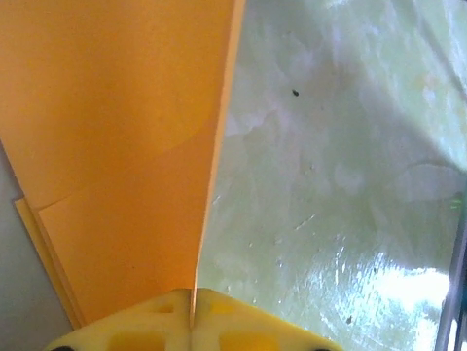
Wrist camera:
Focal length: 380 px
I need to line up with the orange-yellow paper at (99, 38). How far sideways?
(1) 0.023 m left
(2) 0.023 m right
1
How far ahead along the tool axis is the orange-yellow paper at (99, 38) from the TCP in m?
0.030 m
